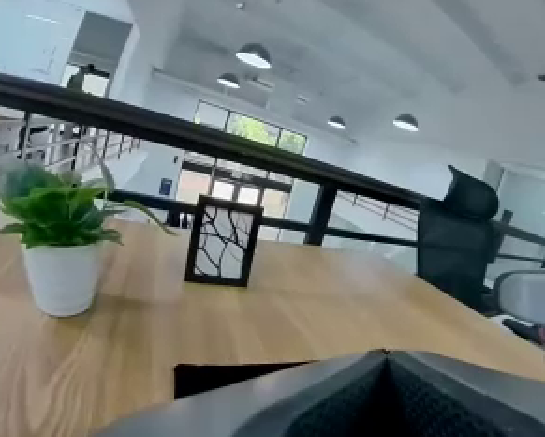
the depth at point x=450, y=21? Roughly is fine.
~287 centimetres

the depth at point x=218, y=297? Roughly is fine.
~48 centimetres

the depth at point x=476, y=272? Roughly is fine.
~92 centimetres

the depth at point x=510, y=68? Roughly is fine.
~296 centimetres

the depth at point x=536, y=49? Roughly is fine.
~230 centimetres

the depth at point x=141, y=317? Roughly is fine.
~38 centimetres

